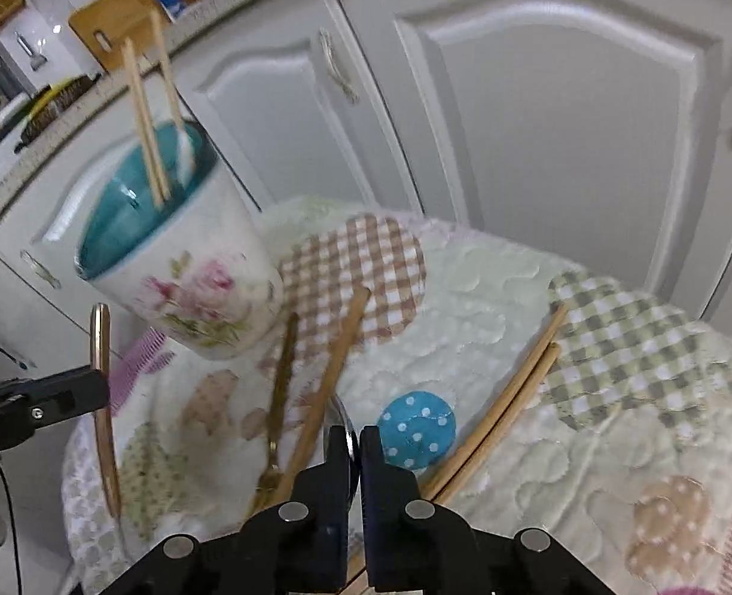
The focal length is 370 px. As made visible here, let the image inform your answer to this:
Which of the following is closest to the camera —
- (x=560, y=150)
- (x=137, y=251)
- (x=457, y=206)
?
(x=137, y=251)

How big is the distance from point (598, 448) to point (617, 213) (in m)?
0.33

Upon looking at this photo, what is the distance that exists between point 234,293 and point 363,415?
109 mm

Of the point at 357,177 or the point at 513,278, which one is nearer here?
the point at 513,278

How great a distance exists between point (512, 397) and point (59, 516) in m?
0.94

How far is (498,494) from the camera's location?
0.453ft

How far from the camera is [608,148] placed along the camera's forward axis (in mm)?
296

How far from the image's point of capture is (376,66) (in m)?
0.38

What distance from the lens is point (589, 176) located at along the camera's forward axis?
33.7 cm

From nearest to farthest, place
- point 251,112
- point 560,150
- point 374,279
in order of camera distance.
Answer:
point 374,279, point 560,150, point 251,112

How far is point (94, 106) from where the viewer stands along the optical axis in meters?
0.46

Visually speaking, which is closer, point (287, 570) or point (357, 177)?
point (287, 570)

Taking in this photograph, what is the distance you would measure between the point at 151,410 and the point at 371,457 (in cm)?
22.7

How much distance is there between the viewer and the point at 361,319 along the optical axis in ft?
0.75

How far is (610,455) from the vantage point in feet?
0.42

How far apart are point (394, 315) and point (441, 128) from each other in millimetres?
301

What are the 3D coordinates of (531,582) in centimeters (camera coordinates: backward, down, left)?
(-5.0, 5.3, -3.3)

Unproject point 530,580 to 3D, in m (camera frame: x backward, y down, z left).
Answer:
(-0.050, 0.053, -0.033)

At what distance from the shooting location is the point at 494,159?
1.325 ft

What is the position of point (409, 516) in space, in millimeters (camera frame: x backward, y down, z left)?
(-72, 49, -11)

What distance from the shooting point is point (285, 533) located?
0.215 feet

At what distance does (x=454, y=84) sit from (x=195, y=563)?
43.5cm

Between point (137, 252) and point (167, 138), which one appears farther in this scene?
point (167, 138)
